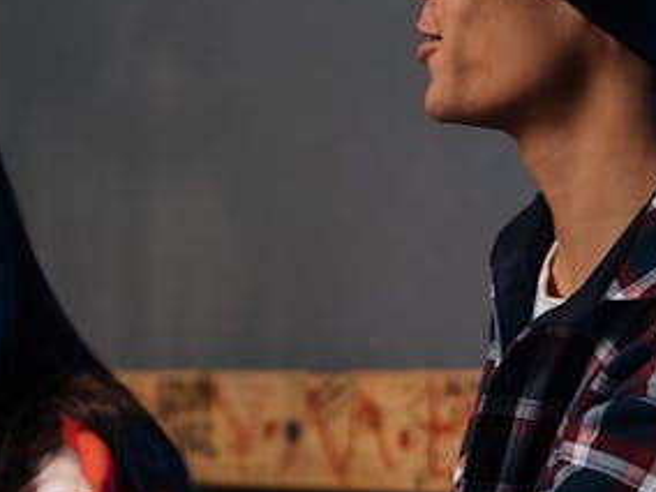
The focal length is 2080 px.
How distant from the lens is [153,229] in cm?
367

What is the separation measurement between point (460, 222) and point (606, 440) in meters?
1.62

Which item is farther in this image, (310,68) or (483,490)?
(310,68)

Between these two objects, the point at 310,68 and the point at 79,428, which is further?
the point at 310,68

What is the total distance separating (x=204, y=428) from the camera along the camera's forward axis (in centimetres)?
331

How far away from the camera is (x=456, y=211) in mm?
3101

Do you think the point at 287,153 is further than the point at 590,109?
Yes

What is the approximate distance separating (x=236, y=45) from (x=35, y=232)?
66 cm

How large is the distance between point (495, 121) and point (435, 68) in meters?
0.07

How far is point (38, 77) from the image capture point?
3919 mm

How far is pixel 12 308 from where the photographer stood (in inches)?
93.2

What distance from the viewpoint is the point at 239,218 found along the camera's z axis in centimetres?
350

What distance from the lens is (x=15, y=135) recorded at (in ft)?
13.0

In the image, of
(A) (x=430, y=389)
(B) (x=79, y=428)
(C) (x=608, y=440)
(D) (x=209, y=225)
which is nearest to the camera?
(C) (x=608, y=440)

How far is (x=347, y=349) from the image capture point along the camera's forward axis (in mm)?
3286

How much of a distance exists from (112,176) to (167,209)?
6.7 inches

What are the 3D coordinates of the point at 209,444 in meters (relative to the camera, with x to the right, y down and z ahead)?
(-0.19, 0.32, 3.29)

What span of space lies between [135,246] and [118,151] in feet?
0.58

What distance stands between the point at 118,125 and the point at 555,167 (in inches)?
81.9

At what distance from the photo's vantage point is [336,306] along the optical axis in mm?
3304

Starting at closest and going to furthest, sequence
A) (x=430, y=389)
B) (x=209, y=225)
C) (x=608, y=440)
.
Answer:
1. (x=608, y=440)
2. (x=430, y=389)
3. (x=209, y=225)

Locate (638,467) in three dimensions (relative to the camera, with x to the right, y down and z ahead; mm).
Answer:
(214, 153, 1457)

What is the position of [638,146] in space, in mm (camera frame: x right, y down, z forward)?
(249, -80, 1698)
